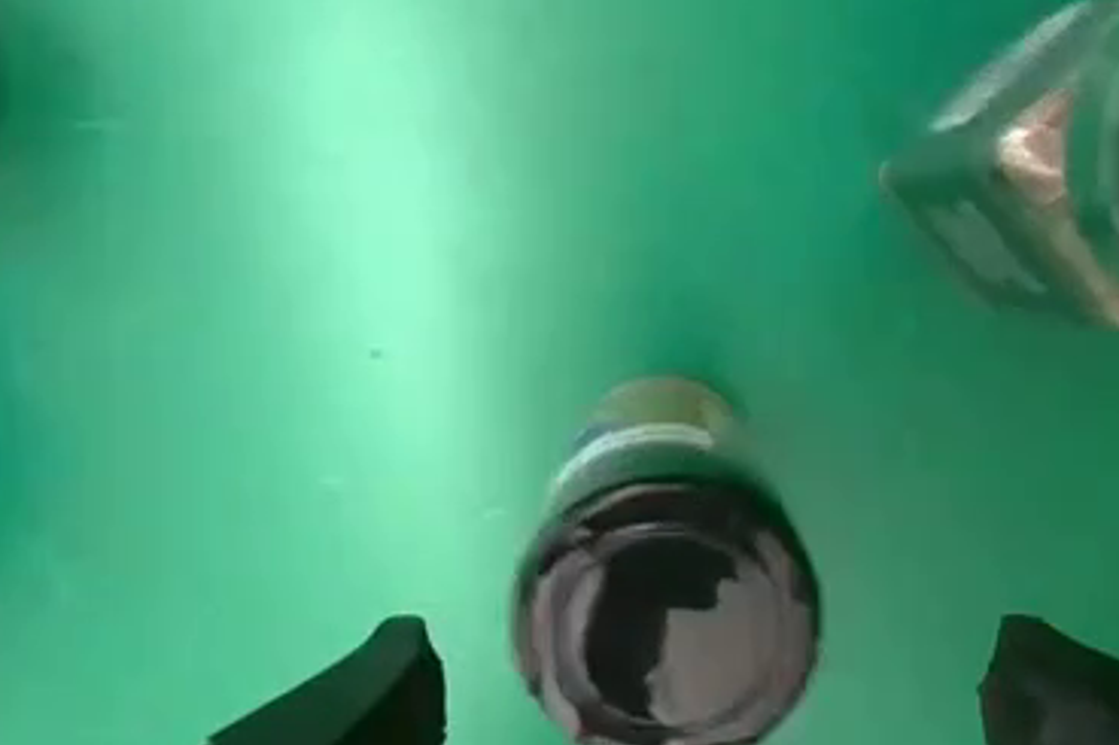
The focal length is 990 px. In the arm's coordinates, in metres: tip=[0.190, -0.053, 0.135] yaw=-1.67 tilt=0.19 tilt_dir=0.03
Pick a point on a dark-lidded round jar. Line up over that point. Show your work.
Dark-lidded round jar: at (661, 612)
Going straight down, the gripper lands at: (702, 624)
Gap right in the picture ≈ -0.005 m
Gap up in the picture ≈ 0.001 m
Picture right, in the arm's axes = (cos(yaw), sin(yaw)) = (cos(-1.67), sin(-1.67)) = (-0.099, -0.995)
Picture up, in the arm's axes = (-sin(yaw), cos(yaw)) = (0.995, -0.099)
Move = gap right × picture right + gap up × picture up = -0.005 × (-0.099, -0.995) + 0.001 × (0.995, -0.099) = (0.001, 0.005) m
Goal = tip + move = (0.190, -0.053) + (0.001, 0.005) = (0.191, -0.048) m
Distance to move = √(0.001² + 0.005²) = 0.005 m
Lined up to begin with (within 0.02 m)? 0.005 < 0.02, so yes
